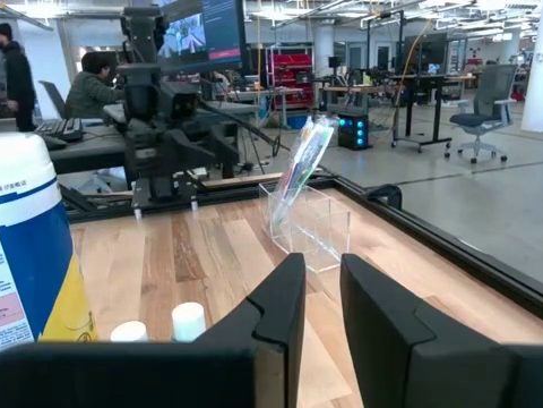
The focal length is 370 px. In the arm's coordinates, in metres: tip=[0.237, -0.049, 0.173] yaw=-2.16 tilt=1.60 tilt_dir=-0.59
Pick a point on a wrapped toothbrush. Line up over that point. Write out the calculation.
Wrapped toothbrush: pixel (304, 170)
Going straight down, the gripper lands: below the picture
Gap right in the picture ~ 0.011 m
Gap up in the picture ~ 0.430 m
Picture right, in the arm's axes = (cos(yaw), sin(yaw)) = (cos(-2.16), sin(-2.16)) = (-0.556, -0.831)
Picture up, in the arm's axes = (-sin(yaw), cos(yaw)) = (0.831, -0.556)
Move = gap right * picture right + gap up * picture up = 0.011 * (-0.556, -0.831) + 0.430 * (0.831, -0.556) = (0.351, -0.248) m
Goal = tip + move = (0.237, -0.049) + (0.351, -0.248) = (0.588, -0.297) m
Distance to move = sqrt(0.351**2 + (-0.248)**2) = 0.430 m
Lined up before the move (within 0.02 m)? 0.430 >= 0.02, so no
